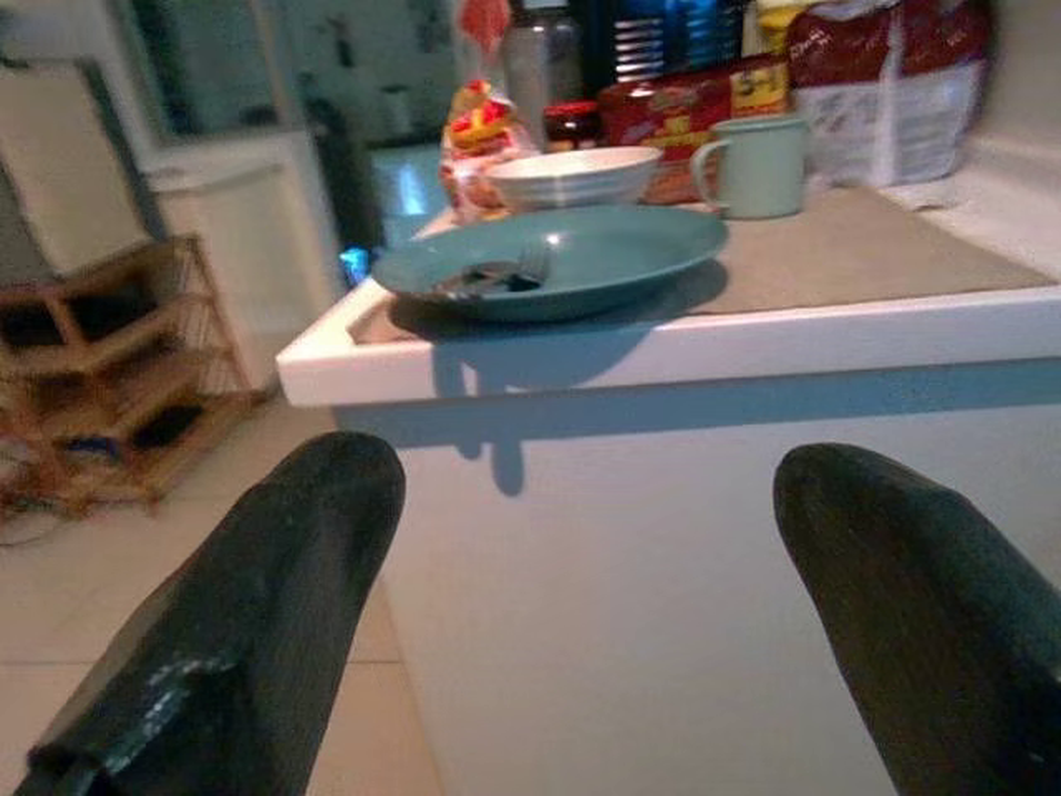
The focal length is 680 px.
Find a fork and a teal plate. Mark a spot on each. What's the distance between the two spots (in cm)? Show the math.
Fork: at (488, 274), depth: about 43.5 cm
Teal plate: at (556, 259), depth: about 46.9 cm
Gap in the image plane: about 4.8 cm
Depth gap = 46.9 - 43.5 = 3.4 cm
Straight-line distance = sqrt(gap in the image plane^2 + depth gap^2) = sqrt(4.8^2 + 3.4^2) = 5.9 cm
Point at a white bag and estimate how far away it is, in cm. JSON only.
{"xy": [887, 82], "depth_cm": 57.1}
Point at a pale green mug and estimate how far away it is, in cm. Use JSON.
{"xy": [760, 163], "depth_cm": 52.4}
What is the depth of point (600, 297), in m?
0.34
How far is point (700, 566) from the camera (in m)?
0.41
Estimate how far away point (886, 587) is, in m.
0.08
